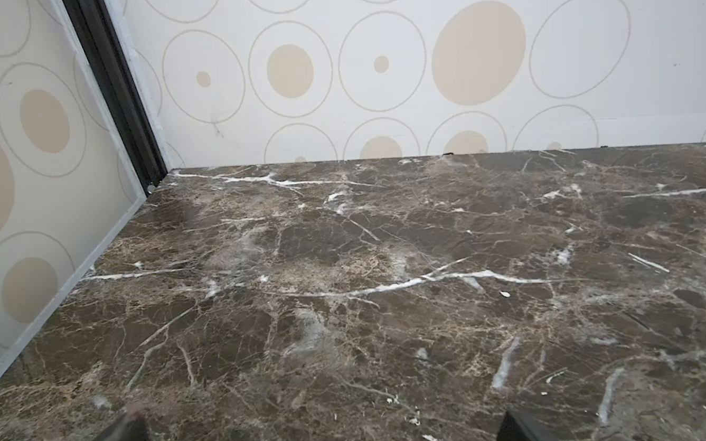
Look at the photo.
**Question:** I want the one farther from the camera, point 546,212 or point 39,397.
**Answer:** point 546,212

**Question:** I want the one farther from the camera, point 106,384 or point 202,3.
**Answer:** point 202,3

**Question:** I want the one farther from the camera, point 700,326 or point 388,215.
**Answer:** point 388,215

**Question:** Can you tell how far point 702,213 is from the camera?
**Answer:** 13.4 inches

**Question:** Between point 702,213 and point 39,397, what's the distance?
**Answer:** 21.2 inches

